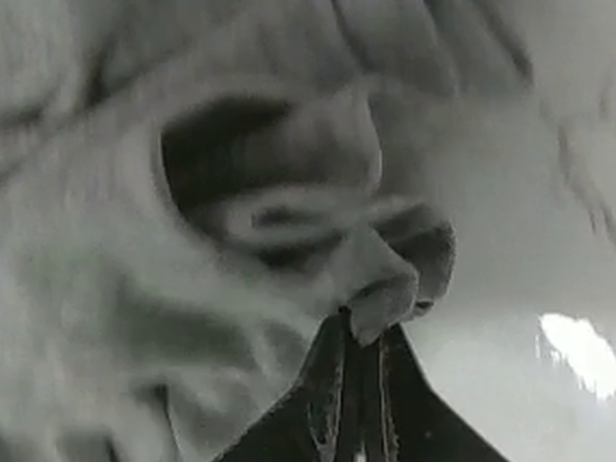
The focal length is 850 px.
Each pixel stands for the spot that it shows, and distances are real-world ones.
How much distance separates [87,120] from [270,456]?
87 mm

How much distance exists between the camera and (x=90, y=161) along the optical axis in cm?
15.3

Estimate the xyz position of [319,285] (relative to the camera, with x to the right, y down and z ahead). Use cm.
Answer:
(0.2, 0.9, 14.7)

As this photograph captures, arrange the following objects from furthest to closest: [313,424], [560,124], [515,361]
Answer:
1. [515,361]
2. [560,124]
3. [313,424]

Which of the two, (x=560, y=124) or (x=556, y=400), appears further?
(x=556, y=400)

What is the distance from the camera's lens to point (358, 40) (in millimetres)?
134

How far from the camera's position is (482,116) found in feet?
0.443

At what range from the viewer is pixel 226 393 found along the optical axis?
166mm

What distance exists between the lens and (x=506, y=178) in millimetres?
138

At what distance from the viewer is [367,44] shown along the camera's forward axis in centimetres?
13.3

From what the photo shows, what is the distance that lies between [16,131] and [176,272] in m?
0.042

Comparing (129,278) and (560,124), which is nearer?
(560,124)

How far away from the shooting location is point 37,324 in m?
0.171

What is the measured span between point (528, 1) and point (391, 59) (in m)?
0.023

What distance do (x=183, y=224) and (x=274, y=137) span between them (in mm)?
21

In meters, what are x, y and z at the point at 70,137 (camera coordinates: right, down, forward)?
(-0.042, -0.017, 0.156)

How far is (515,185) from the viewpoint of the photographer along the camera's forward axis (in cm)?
13.8

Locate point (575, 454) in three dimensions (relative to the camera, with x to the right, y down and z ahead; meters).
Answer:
(0.050, 0.042, 0.155)

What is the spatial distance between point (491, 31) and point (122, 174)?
6.6 centimetres

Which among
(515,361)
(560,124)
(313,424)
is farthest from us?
(515,361)

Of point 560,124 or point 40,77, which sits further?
point 40,77

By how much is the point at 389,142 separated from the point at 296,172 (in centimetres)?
1.7

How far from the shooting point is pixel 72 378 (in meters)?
0.173
